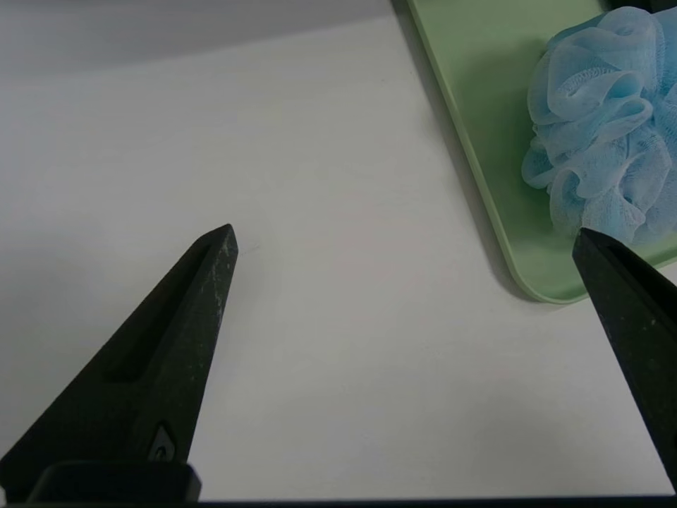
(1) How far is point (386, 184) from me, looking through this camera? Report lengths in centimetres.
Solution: Roughly 29cm.
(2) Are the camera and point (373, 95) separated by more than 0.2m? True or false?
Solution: True.
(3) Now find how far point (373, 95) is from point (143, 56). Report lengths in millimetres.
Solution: Roughly 142mm in a straight line.
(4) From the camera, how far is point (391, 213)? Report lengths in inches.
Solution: It's roughly 11in from the lens.
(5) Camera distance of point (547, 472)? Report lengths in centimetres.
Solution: 27cm or so.
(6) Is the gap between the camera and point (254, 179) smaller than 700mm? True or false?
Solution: True.
